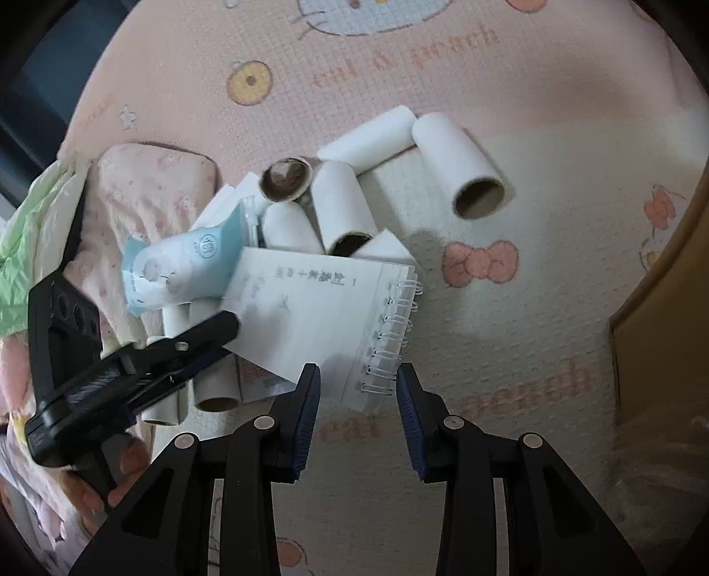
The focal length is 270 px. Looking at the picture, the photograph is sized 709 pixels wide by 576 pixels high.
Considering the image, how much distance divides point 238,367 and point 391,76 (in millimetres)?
324

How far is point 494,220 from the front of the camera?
0.166m

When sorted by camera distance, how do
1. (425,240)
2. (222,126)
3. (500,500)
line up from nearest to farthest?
(500,500)
(425,240)
(222,126)

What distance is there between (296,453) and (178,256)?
0.191 metres

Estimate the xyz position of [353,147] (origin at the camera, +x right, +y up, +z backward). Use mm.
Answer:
(0, 131, -212)

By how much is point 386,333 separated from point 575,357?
0.357 feet

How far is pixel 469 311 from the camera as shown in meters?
0.150

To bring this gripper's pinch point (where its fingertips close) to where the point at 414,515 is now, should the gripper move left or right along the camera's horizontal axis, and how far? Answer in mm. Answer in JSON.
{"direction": "right", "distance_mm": 32}

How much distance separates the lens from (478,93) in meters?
0.218

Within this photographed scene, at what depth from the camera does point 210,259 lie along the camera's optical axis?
19.2cm

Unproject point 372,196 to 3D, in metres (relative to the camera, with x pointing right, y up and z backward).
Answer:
(0.016, 0.087, -0.223)

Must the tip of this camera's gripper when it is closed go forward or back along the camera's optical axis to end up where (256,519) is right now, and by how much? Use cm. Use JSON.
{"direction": "back", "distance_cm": 8.8}

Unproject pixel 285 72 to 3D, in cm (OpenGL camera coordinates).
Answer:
(-7.9, 26.0, -22.8)

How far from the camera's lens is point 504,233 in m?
0.159

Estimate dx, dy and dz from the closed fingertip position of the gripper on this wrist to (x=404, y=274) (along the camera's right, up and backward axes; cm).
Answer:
(2.3, 4.8, -0.2)

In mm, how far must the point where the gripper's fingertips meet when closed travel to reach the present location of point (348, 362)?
7

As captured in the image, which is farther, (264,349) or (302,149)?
(302,149)

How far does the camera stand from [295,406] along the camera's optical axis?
0.287 ft

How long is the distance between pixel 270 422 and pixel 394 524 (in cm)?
10.8

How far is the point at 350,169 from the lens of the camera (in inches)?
8.23

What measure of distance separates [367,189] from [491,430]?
208 mm

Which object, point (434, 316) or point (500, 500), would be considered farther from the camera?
point (434, 316)

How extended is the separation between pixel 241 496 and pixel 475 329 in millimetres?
140

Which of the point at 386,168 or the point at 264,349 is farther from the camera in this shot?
the point at 386,168

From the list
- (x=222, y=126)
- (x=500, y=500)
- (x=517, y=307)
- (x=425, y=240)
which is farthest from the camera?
(x=222, y=126)

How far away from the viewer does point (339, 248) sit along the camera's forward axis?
180 mm

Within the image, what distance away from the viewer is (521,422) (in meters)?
0.112
